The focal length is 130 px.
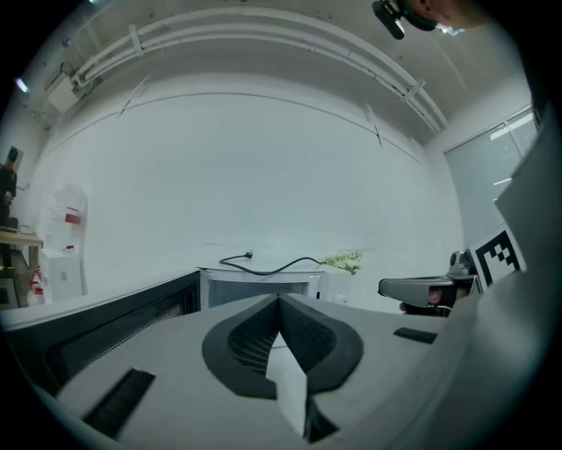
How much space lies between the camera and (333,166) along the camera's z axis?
2.772 feet

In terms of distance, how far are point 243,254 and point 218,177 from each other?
447mm

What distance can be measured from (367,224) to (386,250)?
0.927 ft

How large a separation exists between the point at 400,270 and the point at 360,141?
116.5cm

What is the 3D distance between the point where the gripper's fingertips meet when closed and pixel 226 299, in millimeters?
310

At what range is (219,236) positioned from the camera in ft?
2.074

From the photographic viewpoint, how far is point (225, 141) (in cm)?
71.6

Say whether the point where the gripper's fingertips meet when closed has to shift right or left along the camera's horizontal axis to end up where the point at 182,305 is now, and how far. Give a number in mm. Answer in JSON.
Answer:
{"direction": "left", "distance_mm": 227}

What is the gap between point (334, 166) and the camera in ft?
2.778

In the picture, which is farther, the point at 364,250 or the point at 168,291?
the point at 364,250

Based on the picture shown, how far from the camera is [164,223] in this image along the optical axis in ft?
1.898

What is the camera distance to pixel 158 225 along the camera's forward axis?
56.9 centimetres

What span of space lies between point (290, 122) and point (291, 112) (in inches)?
5.10

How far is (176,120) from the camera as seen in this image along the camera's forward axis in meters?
0.667

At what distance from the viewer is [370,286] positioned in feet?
2.512

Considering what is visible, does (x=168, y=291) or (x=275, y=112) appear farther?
(x=275, y=112)

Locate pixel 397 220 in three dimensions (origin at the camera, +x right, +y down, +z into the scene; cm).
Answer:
(98.4, -3.6, 91.9)

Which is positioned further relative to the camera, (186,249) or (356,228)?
(356,228)

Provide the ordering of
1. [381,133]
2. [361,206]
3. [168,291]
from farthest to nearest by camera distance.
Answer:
[381,133] > [361,206] > [168,291]

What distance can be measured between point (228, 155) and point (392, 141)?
1784 millimetres

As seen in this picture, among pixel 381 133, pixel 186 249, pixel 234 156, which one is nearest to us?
pixel 186 249

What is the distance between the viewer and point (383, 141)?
1076 millimetres

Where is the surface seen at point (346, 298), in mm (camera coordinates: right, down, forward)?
(194, 223, 345)

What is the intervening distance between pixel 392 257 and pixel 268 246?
3.153 feet

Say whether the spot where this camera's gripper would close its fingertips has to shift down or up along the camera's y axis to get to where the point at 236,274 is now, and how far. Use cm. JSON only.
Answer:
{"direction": "down", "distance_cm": 8.0}

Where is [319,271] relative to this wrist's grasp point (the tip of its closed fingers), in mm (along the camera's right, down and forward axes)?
(105, 88, 270)

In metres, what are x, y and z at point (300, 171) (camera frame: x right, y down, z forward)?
(0.118, -0.325, 0.782)
